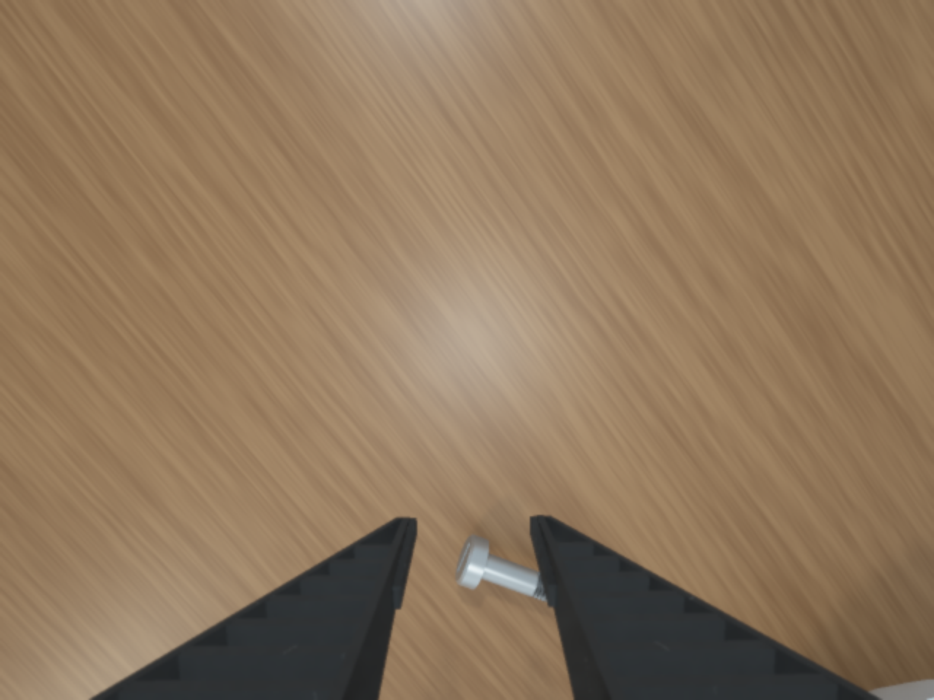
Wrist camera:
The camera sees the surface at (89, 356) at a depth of 184 mm.
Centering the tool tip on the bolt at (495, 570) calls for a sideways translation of 9 mm right.
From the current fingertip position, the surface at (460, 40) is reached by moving 4 mm left, 142 mm up and 84 mm forward.
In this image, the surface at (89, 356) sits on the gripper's left.
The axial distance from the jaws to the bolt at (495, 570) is 71 mm.
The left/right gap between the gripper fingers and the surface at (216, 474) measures 102 mm left.
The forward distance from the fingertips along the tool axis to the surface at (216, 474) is 81 mm.
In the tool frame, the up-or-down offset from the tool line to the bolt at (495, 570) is 55 mm down.
